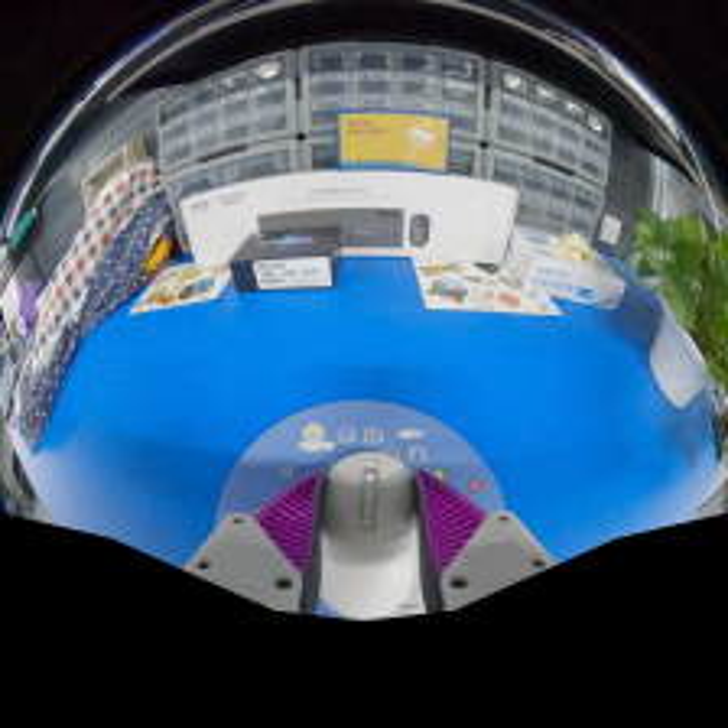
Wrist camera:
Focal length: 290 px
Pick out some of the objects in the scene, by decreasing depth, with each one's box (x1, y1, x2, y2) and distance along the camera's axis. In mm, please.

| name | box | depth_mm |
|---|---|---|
| sticker sheet | [130, 263, 231, 315] | 399 |
| clear plastic drawer cabinet | [484, 150, 604, 240] | 368 |
| sticker sheet | [413, 260, 562, 315] | 365 |
| white keyboard box | [182, 172, 517, 266] | 359 |
| black box | [231, 228, 341, 292] | 331 |
| white tissue box | [504, 228, 627, 309] | 329 |
| yellow box | [338, 110, 452, 172] | 285 |
| round mouse pad | [214, 400, 504, 523] | 214 |

